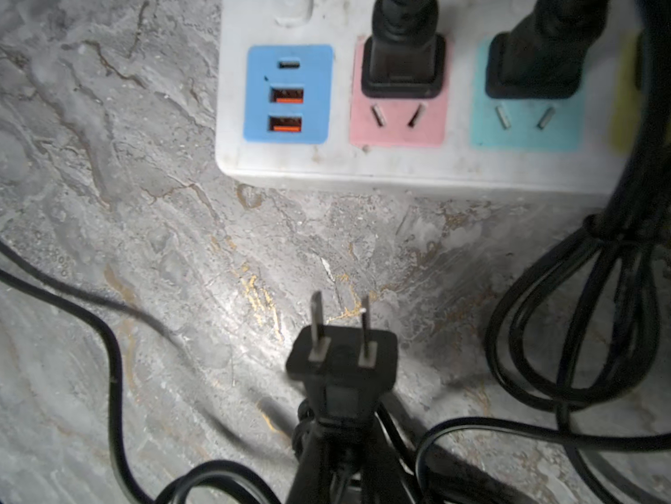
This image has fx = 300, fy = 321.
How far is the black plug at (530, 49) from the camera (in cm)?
8.6
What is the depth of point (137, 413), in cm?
17.0
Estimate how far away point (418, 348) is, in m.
0.140
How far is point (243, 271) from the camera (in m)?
0.154
